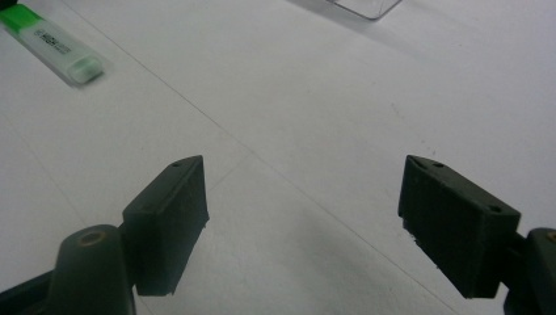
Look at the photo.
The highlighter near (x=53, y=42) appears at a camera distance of 8.4in.
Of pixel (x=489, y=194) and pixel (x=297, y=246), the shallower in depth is pixel (x=489, y=194).
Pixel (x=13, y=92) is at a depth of 8.1in.
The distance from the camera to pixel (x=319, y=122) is 7.3in.
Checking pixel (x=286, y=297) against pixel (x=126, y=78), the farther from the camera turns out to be pixel (x=126, y=78).
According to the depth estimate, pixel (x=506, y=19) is 9.3in from the camera.
